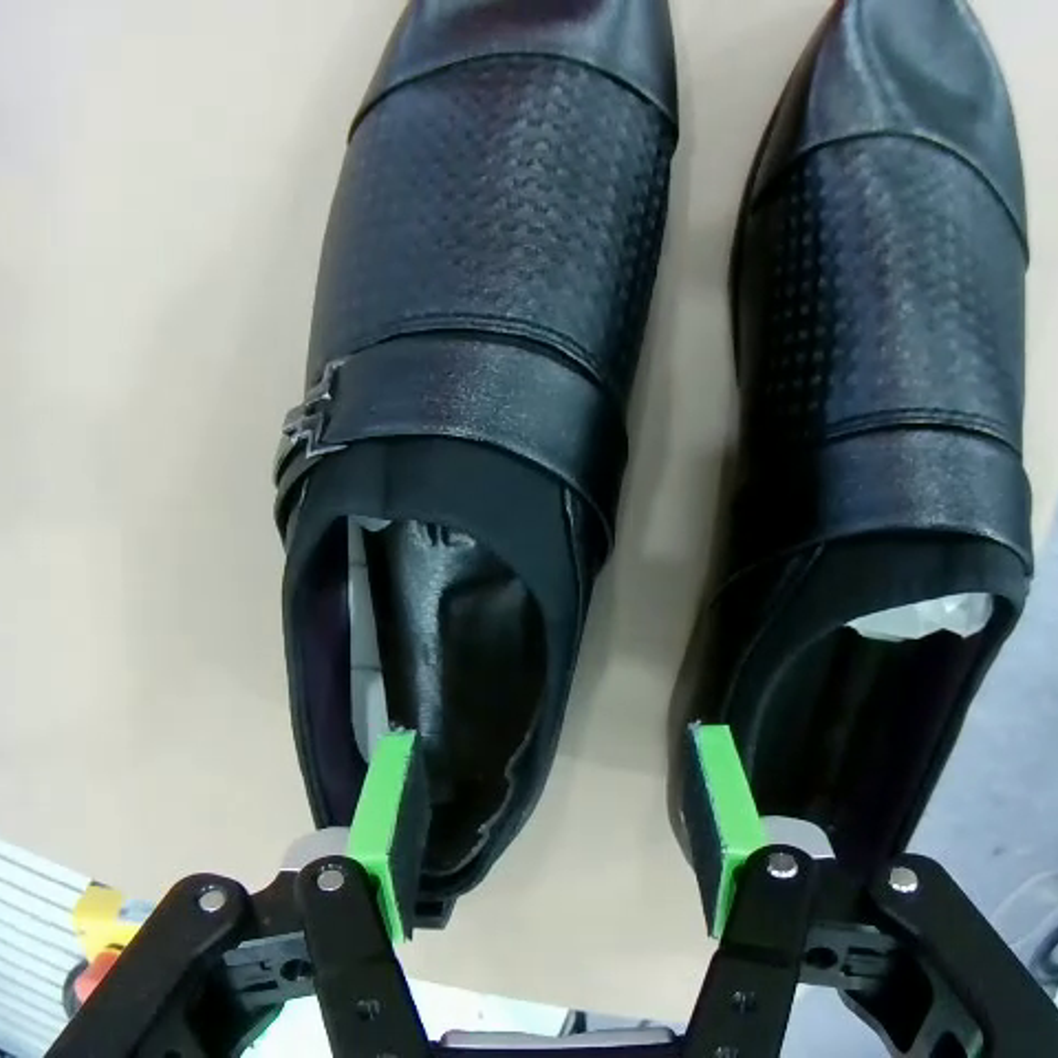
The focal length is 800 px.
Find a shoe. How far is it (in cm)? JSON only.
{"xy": [452, 450], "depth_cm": 14.5}
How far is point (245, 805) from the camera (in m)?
0.29
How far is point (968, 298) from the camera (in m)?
0.16
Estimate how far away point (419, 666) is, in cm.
18.1
